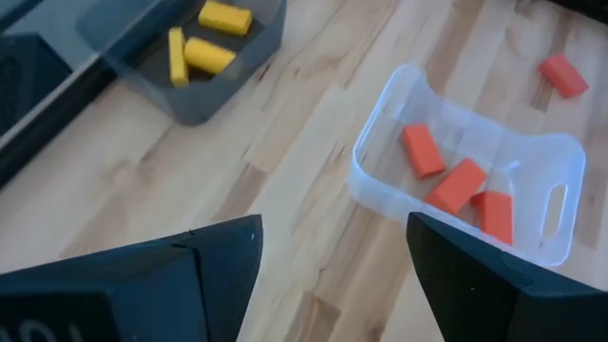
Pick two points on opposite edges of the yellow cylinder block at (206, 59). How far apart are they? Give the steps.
Real size ≈ 3.2 cm
Edges: (203, 70), (213, 44)
Size in pixels = √((213 - 203)² + (70 - 44)²) = 28 px
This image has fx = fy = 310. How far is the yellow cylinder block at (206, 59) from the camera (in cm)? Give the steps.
Distance = focal length × real size / size in pixels = 310 × 3.2 / 28 = 35.4 cm
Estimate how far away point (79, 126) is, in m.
0.345
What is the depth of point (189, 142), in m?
0.349
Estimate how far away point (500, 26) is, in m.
0.455
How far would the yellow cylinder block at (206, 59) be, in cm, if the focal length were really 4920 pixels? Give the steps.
Distance = focal length × real size / size in pixels = 4920 × 3.2 / 28 = 562.3 cm
